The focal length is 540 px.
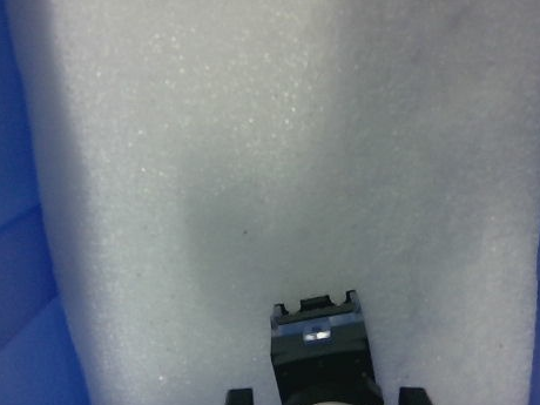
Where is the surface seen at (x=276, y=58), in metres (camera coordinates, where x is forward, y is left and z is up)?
(0.178, -0.002, 0.047)

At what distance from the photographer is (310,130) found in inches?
7.23

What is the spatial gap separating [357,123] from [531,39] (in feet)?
0.20

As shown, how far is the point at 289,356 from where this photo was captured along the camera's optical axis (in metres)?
0.16

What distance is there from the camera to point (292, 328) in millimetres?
173

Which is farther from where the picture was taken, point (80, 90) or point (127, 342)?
point (127, 342)

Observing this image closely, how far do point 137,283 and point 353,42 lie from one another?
0.370ft

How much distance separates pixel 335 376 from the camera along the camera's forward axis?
156mm

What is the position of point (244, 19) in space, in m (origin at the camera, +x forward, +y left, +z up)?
(0.175, 0.008, 0.058)

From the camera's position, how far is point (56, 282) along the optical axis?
0.653 feet

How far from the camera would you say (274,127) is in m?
0.18

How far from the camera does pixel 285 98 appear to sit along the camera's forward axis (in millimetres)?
181

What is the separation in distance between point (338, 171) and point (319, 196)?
0.01m

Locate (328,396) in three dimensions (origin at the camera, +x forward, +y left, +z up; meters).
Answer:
(0.142, -0.015, -0.051)

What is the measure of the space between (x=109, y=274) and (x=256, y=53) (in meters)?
0.09

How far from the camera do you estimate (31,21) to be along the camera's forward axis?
176 millimetres

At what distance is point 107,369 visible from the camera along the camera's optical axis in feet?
0.68

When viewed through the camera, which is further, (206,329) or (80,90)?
(206,329)

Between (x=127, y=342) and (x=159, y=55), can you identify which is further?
(x=127, y=342)

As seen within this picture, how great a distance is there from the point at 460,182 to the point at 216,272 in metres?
0.09

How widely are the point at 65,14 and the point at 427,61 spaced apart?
116 mm
